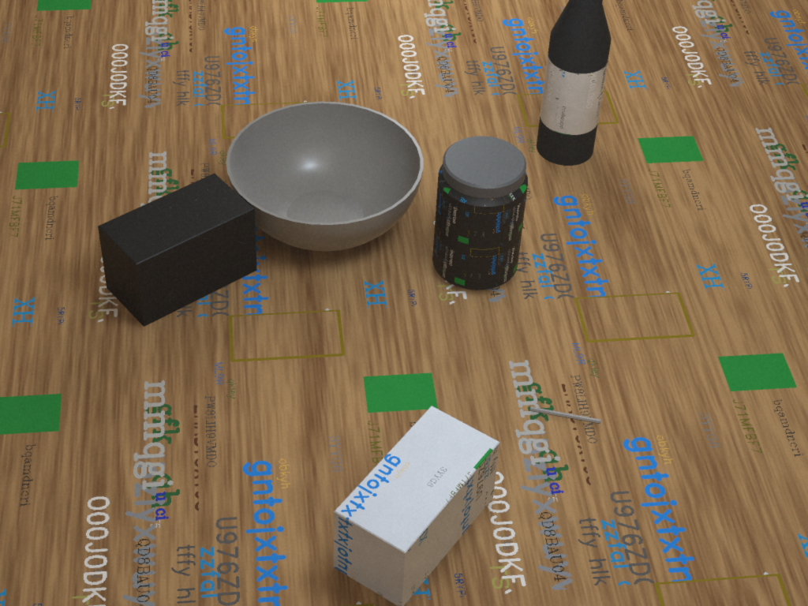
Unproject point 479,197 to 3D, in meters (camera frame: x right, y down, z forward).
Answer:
(0.067, -0.093, 1.288)

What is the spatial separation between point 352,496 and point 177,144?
551mm

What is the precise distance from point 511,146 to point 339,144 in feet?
0.720

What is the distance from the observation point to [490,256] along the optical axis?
1.334 m

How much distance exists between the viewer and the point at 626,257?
1.411m

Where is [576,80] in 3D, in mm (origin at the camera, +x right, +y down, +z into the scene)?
(170, -219, 1436)

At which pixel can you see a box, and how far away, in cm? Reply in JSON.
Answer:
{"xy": [414, 506], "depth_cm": 109.4}

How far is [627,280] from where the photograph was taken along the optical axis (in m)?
1.388

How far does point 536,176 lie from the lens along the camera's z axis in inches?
58.87

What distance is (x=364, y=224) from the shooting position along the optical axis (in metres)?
1.331

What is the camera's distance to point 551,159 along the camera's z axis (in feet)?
4.956

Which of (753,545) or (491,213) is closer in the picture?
(753,545)

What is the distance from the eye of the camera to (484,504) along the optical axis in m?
1.179

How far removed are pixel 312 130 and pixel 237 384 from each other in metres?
0.315

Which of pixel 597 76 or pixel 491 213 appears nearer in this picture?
pixel 491 213

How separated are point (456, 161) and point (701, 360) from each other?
284 millimetres

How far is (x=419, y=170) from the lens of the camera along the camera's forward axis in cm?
138.6

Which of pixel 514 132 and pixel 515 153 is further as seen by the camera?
pixel 514 132
